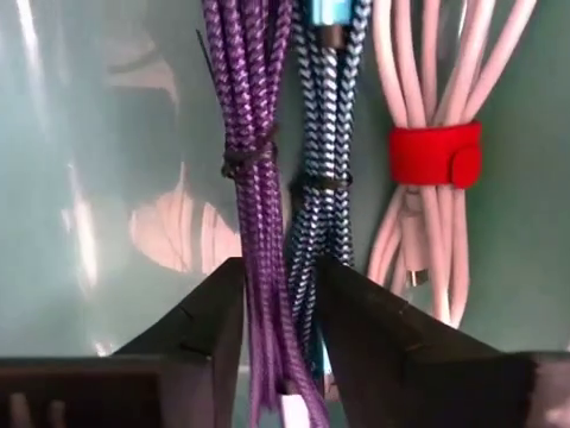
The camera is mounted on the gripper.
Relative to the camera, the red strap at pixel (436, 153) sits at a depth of 9 cm.
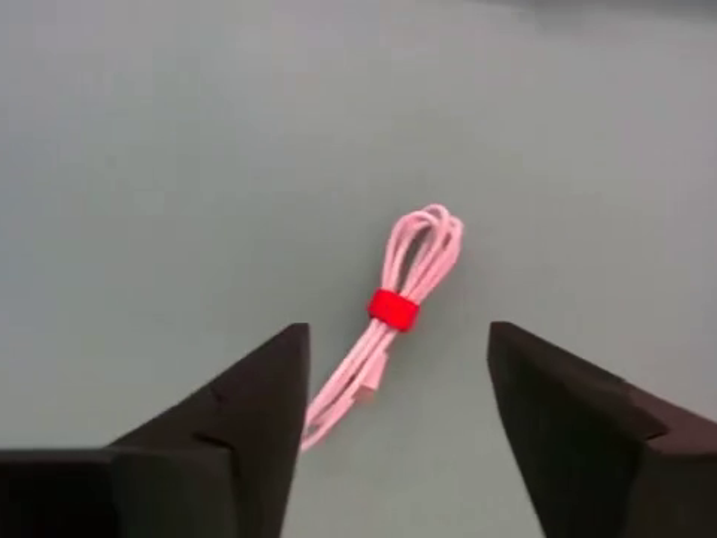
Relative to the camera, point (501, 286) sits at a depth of 24 cm.
